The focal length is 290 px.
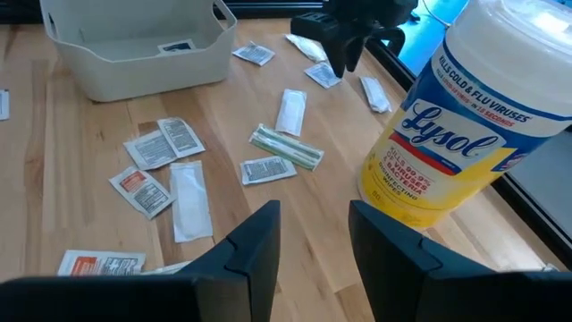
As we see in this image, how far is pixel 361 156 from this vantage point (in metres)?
0.373

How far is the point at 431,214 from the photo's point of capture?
0.924 ft

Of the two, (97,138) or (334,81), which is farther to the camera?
(334,81)

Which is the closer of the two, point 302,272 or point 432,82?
point 432,82

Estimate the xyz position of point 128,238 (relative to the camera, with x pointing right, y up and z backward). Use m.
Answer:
(-0.145, -0.069, -0.255)

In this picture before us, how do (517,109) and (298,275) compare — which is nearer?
(517,109)

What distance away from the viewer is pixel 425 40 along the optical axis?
2.568 m

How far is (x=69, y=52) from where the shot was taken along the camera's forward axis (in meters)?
0.281

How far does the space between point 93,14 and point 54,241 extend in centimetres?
29.6

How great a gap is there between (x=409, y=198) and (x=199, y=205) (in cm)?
20.4

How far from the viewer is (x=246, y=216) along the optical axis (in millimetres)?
292

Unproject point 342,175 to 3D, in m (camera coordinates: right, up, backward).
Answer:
(0.062, -0.018, -0.348)

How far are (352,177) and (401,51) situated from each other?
1.134 ft

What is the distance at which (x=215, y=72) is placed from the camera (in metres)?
0.377

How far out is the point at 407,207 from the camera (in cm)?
28.2

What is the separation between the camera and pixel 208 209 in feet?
0.941

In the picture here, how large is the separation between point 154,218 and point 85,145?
0.387 ft

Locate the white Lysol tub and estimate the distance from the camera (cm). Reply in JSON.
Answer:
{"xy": [448, 116], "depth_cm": 20.9}
